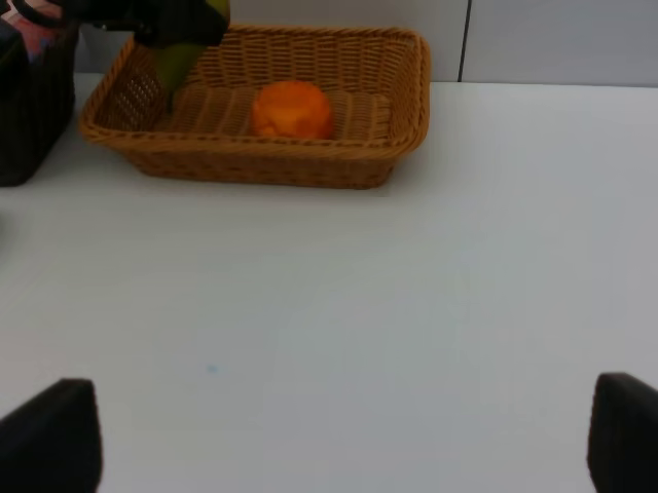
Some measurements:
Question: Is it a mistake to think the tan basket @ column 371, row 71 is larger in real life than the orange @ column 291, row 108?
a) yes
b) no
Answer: b) no

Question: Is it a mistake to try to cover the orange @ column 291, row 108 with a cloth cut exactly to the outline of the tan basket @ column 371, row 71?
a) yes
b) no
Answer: b) no

